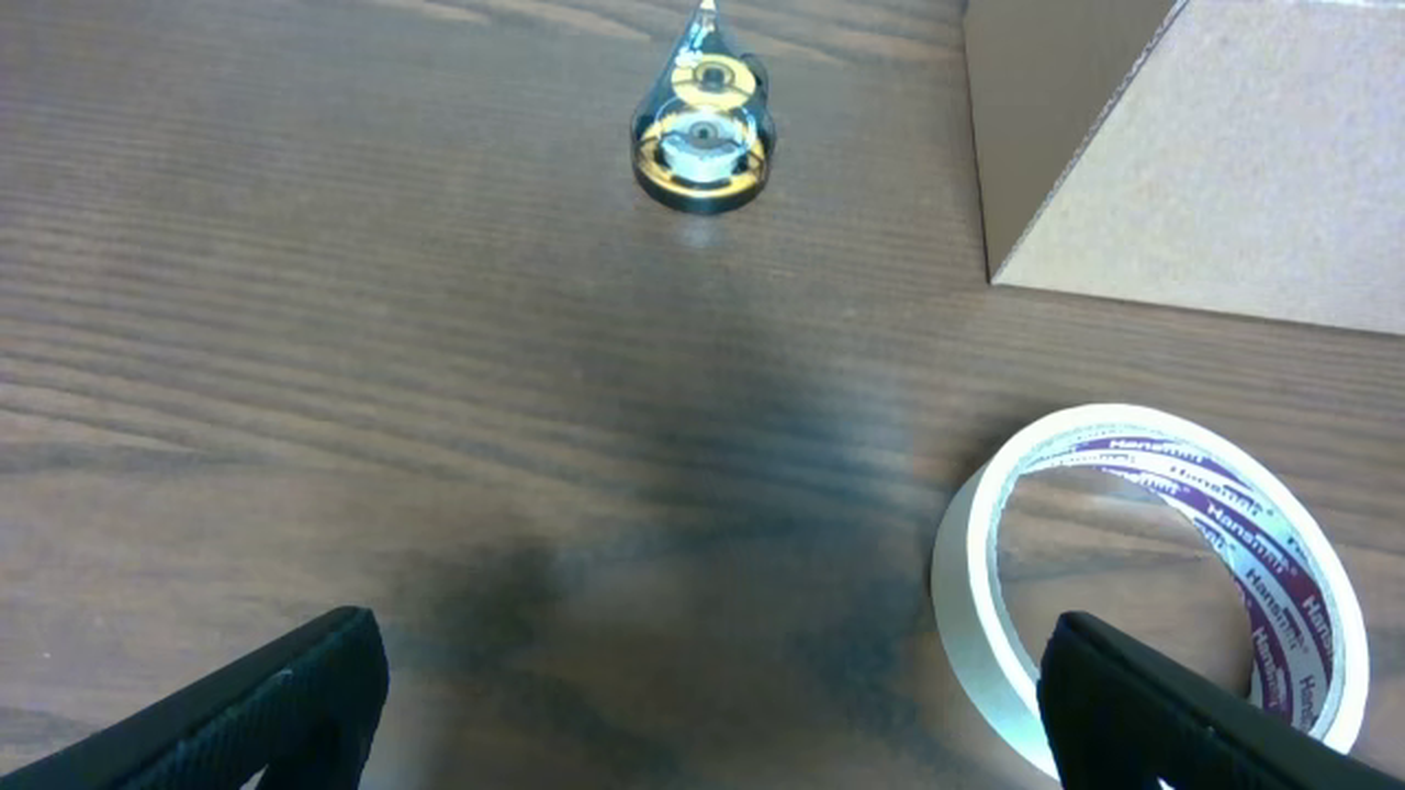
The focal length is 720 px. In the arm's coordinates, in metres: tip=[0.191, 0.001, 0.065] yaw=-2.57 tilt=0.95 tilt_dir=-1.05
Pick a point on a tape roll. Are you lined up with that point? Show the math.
Tape roll: at (1125, 439)
Going straight down, the gripper lands at: (680, 702)
Offset right in the image ≈ 0.112 m
Offset up in the image ≈ 0.062 m
Image right, in the arm's axes = (cos(yaw), sin(yaw)) = (cos(-2.57), sin(-2.57)) = (-0.841, -0.541)
Image up, in the arm's axes = (-sin(yaw), cos(yaw)) = (0.541, -0.841)
Move = offset right * image right + offset up * image up = 0.112 * (-0.841, -0.541) + 0.062 * (0.541, -0.841) = (-0.061, -0.113) m
Goal = tip + move = (0.191, 0.001) + (-0.061, -0.113) = (0.130, -0.112) m
Length of the move = sqrt((-0.061)^2 + (-0.113)^2) = 0.128 m
Lined up (within 0.02 m)? 0.128 >= 0.02, so no
